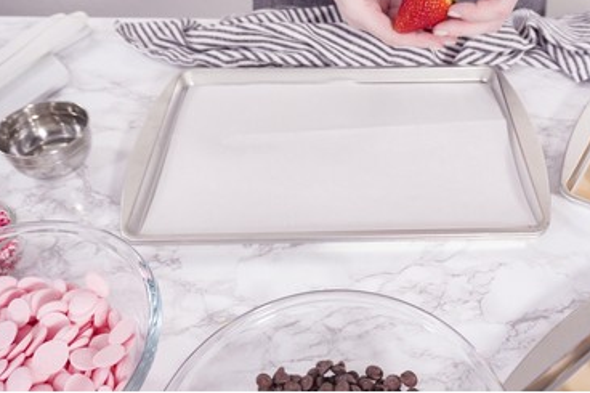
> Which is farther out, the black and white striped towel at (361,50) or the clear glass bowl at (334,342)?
the black and white striped towel
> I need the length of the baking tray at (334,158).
39.9 centimetres
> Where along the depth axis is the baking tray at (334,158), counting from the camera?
110.1 centimetres
